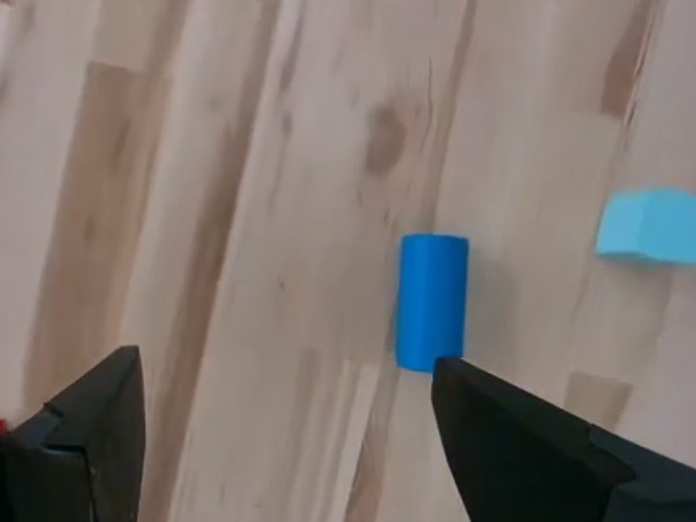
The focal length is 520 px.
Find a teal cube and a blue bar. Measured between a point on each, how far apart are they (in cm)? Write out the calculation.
Teal cube: pixel (655, 224), depth ≈ 23.3 cm
Blue bar: pixel (431, 300), depth ≈ 23.3 cm
Gap in the image plane ≈ 10.8 cm
Depth gap = 23.3 - 23.3 = 0.0 cm
Total distance = √(gap in the image plane² + depth gap²) = √(10.8² + 0.0²) = 10.8 cm
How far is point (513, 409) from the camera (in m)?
0.080
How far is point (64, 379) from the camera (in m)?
0.265
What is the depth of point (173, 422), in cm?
26.6
